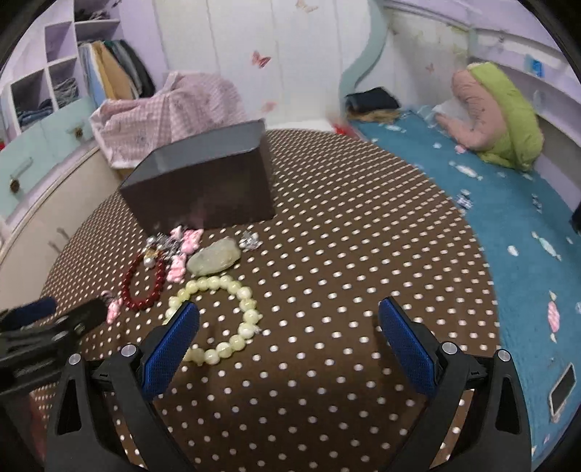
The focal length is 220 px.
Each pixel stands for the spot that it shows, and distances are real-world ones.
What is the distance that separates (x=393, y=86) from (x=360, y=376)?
5.754 feet

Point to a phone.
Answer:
(561,390)

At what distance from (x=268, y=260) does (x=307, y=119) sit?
5.089 ft

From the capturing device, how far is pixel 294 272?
155mm

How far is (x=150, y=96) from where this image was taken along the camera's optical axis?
1.021m

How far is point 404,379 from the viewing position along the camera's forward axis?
0.092 m

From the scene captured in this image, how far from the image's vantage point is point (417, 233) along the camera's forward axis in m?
0.161

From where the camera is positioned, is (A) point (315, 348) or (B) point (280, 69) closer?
(A) point (315, 348)

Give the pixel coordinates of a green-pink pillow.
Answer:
(498, 109)

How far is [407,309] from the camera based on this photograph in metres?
0.121

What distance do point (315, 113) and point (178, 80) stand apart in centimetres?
96.7

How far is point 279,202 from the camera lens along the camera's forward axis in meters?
0.217

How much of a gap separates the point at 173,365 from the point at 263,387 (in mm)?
53

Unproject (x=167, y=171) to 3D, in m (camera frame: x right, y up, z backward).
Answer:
(-0.097, 0.058, -0.159)

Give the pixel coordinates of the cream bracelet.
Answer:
(218, 320)

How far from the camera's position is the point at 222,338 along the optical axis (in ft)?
0.418

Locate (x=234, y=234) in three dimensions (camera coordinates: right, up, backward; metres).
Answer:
(-0.046, 0.007, -0.194)

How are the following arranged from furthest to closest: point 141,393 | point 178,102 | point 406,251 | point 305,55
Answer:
point 305,55
point 178,102
point 406,251
point 141,393

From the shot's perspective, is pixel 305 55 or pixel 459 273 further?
pixel 305 55

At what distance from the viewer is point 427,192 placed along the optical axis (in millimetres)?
196

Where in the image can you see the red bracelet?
(143, 287)
